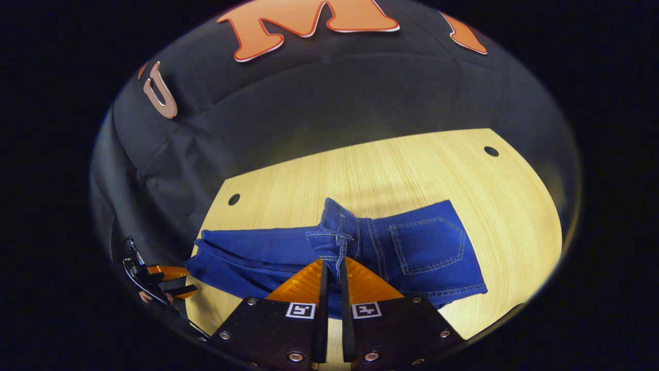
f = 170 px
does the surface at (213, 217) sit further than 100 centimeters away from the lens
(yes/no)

No.

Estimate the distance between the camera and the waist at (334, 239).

Close to 14.8 centimeters.

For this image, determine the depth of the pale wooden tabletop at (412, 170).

Depth: 35.1 centimeters.

